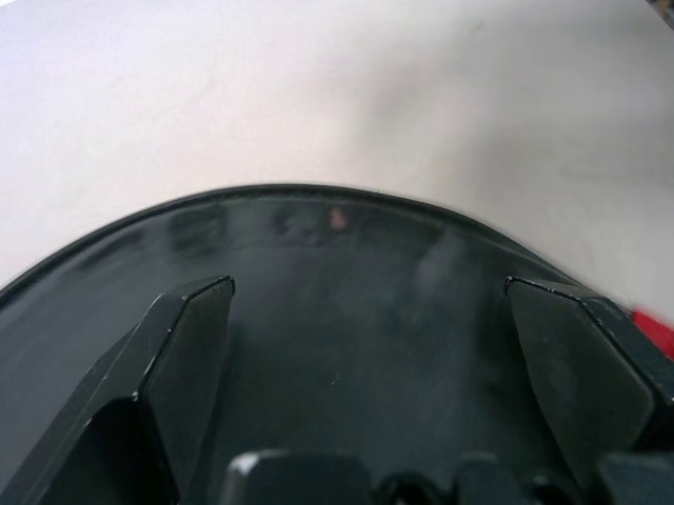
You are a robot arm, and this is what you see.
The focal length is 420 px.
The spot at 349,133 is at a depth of sixteen centimetres.
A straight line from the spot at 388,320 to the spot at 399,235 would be three centimetres long.
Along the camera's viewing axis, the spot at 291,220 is thirteen centimetres out.
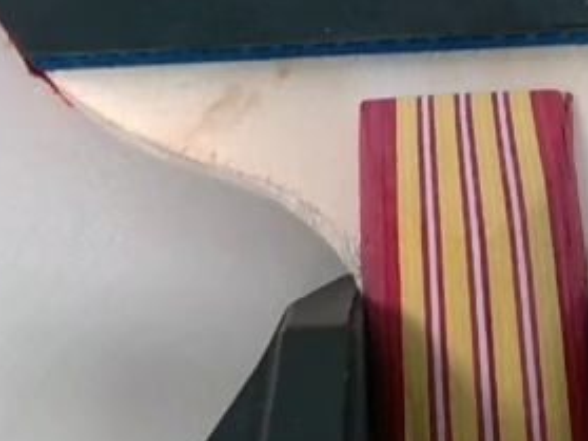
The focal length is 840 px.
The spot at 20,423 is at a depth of eleven centimetres.
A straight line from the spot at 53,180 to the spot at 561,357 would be eight centimetres long.
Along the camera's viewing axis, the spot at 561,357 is eight centimetres out.
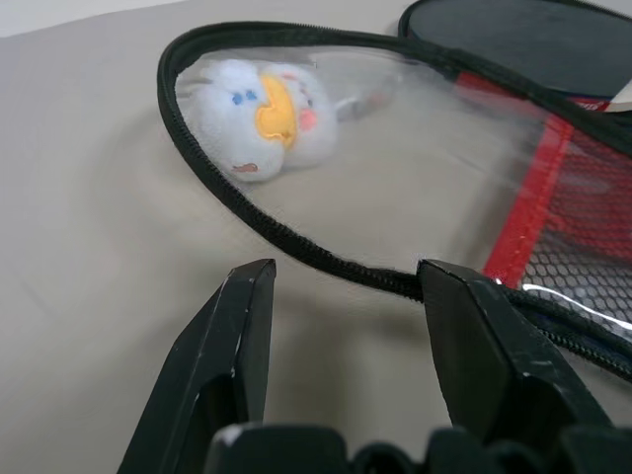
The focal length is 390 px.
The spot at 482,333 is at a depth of seven centimetres.
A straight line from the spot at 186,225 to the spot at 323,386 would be nine centimetres long.
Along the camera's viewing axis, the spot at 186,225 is sixteen centimetres out.
